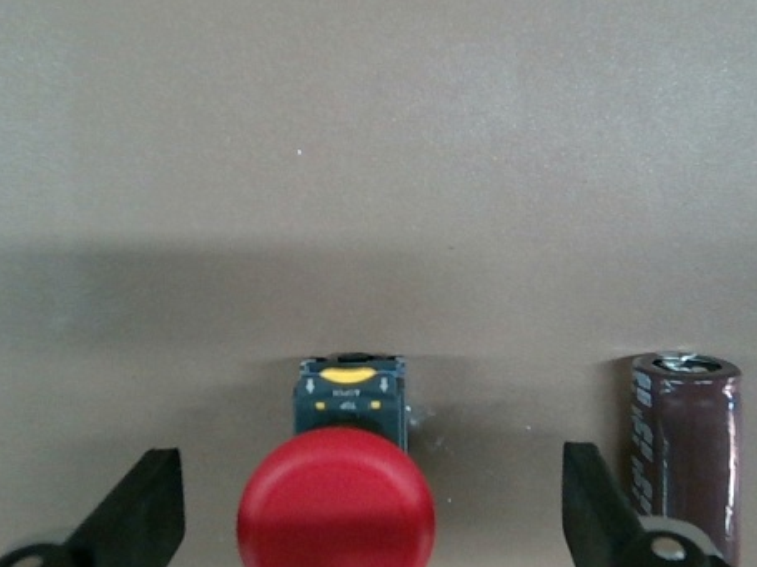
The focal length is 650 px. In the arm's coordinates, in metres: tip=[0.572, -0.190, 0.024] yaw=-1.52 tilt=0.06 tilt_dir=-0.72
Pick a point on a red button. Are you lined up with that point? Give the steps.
Red button: pixel (336, 517)
Going straight down, the gripper lands at: (375, 460)
Offset right in the picture ≈ -0.006 m
Offset up in the picture ≈ 0.007 m, ignoring height (the point only appears below the landing spot because of the viewpoint)
Picture right, in the arm's axes = (cos(yaw), sin(yaw)) = (cos(-1.52), sin(-1.52)) = (0.051, -0.999)
Picture up, in the arm's axes = (-sin(yaw), cos(yaw)) = (0.999, 0.051)
Move = offset right · picture right + offset up · picture up = -0.006 · (0.051, -0.999) + 0.007 · (0.999, 0.051) = (0.007, 0.006) m
New position = tip + move = (0.572, -0.190) + (0.007, 0.006) = (0.579, -0.184) m
Distance to move = √(0.007² + 0.006²) = 0.009 m
Lined up (within 0.02 m)? 0.009 < 0.02, so yes
